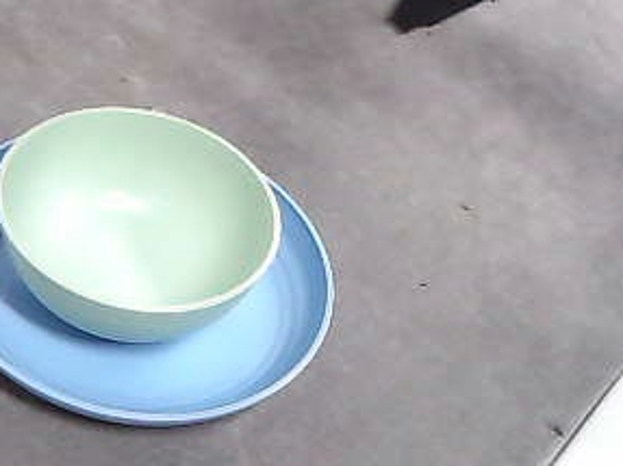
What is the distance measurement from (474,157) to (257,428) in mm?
282

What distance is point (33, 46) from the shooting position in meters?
0.620

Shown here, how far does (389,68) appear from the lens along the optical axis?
0.715 meters

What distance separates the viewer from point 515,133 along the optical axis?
70.0cm

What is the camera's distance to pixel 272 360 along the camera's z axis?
47.5cm

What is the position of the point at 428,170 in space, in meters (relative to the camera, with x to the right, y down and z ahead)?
(0.073, -0.039, 0.645)

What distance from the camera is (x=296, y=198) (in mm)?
591

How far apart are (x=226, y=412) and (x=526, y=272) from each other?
9.44 inches

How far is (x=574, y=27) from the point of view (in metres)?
0.827

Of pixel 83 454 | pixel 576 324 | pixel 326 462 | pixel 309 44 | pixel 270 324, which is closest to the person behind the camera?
pixel 83 454

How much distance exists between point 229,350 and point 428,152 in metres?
0.238

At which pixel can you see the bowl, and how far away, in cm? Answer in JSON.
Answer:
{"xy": [137, 219], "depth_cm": 51.6}

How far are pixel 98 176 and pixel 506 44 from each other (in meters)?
0.388

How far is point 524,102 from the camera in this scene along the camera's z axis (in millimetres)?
730

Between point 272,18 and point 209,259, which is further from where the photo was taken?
point 272,18

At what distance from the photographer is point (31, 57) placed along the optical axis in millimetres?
611

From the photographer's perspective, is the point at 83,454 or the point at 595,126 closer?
the point at 83,454

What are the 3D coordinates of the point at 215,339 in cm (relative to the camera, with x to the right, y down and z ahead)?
(-4.7, 5.2, 48.1)
